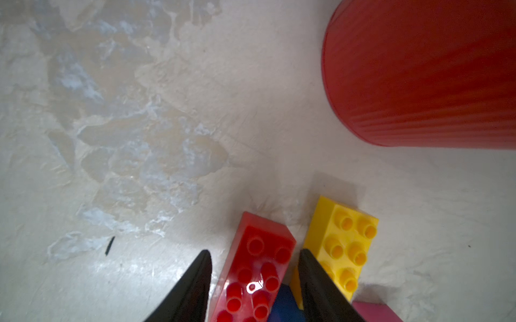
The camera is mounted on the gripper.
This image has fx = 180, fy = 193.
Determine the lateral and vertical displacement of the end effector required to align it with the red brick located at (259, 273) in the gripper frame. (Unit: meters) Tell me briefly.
Roughly 0.002 m right and 0.012 m down.
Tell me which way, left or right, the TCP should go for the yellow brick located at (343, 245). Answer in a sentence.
I'm going with right.
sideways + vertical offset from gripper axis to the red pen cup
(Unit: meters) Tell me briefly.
0.059 m right and 0.086 m up, then it's aligned.
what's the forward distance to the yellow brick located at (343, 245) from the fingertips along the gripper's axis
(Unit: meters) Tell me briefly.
Around 0.015 m forward.
